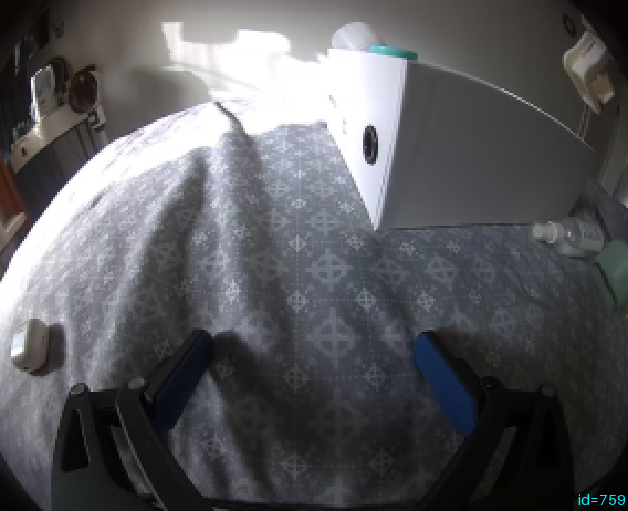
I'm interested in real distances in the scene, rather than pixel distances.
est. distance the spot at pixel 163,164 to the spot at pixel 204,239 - 15.3 cm
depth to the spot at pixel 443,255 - 14.2 cm
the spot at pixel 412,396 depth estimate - 9.3 cm
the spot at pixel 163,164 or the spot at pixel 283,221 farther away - the spot at pixel 163,164
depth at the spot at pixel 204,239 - 15.4 cm
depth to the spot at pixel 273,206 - 17.1 cm
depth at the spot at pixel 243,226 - 15.3 cm
